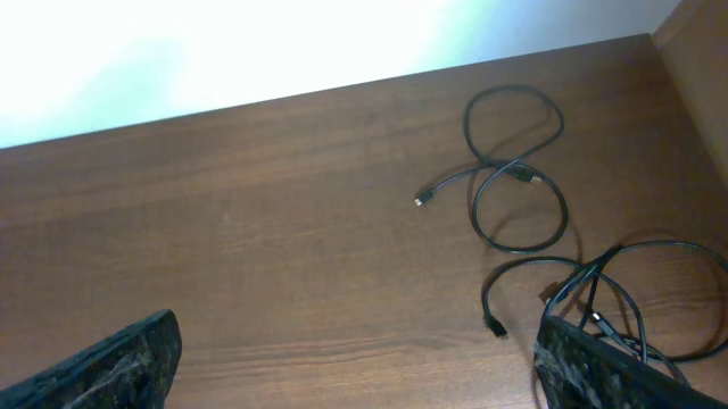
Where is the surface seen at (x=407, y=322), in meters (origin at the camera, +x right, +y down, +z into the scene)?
(0.062, 0.159, 0.491)

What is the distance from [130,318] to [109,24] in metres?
0.396

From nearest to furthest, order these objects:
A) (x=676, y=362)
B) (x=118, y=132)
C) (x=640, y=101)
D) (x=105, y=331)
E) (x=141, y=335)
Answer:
(x=141, y=335) < (x=676, y=362) < (x=105, y=331) < (x=640, y=101) < (x=118, y=132)

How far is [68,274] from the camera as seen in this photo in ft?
1.834

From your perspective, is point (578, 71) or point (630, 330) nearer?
point (630, 330)

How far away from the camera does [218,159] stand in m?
0.598

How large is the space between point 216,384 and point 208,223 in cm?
22.8

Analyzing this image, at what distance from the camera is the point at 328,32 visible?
20.00 inches

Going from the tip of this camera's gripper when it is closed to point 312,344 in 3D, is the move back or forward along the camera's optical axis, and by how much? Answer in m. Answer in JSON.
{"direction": "forward", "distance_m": 0.398}

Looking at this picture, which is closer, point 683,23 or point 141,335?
point 141,335

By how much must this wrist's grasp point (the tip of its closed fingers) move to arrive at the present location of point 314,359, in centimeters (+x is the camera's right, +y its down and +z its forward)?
(-6.1, 17.3, 39.2)

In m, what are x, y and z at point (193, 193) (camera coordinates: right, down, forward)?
(-0.264, -0.014, 0.582)

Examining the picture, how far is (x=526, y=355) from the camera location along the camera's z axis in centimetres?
46.4

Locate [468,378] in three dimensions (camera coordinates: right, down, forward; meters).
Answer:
(0.135, 0.222, 0.462)

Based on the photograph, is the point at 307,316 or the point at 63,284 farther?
the point at 63,284

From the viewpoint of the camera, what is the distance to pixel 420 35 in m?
0.535

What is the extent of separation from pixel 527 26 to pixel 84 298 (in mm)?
773

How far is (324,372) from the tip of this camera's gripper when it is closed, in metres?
0.431

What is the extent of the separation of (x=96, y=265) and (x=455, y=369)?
1.790 feet

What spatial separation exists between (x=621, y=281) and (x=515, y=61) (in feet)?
1.207

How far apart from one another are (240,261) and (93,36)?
34.7 centimetres

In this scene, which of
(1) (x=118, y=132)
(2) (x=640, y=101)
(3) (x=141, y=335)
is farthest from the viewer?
(1) (x=118, y=132)

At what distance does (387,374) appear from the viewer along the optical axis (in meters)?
0.472

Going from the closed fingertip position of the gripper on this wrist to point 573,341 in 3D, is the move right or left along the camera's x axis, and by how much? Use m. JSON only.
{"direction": "right", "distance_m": 0.046}

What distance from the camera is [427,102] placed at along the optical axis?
594mm

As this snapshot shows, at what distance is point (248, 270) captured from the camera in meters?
0.534

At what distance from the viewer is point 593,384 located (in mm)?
73
